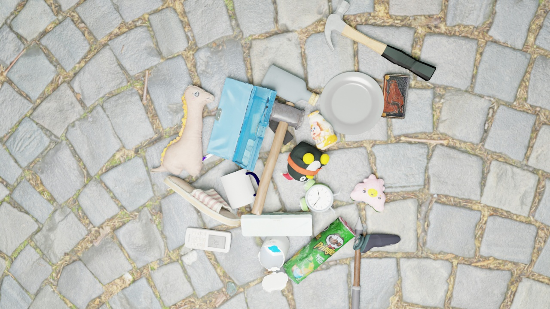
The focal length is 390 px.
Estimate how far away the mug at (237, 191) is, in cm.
111.9
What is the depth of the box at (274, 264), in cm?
109.0
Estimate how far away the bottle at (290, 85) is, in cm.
111.8
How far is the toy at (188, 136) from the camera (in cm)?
114.4
